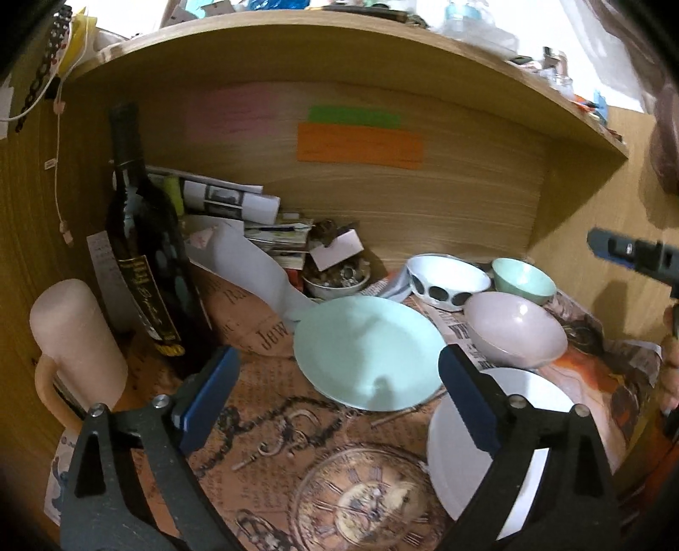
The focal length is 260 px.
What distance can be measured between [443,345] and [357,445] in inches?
6.46

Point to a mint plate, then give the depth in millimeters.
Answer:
[365,352], 301 millimeters

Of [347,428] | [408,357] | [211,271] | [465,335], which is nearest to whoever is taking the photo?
[347,428]

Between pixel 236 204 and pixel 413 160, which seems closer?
pixel 236 204

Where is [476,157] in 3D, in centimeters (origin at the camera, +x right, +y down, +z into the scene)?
(25.4, -21.2, 39.5)

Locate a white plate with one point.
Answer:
[467,445]

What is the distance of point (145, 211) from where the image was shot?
168mm

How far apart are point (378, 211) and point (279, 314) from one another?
239mm

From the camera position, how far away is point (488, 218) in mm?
461

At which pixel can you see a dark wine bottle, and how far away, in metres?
[144, 242], 0.170 metres

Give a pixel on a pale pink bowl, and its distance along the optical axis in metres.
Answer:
(514, 331), 0.320 metres

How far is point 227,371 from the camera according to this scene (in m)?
0.093

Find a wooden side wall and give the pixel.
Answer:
(566, 205)

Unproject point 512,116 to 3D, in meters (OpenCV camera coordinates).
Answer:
(0.305, -0.274, 0.317)

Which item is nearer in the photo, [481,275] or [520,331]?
[520,331]

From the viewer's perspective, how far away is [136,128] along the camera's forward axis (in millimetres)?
139

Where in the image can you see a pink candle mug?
(77, 339)

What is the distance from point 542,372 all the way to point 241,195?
44.0cm

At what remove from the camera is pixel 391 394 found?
24.6 centimetres

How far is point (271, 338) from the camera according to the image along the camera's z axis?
0.281m

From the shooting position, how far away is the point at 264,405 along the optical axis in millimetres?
227

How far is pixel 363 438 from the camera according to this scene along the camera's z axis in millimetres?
204

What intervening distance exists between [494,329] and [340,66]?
1.375 feet
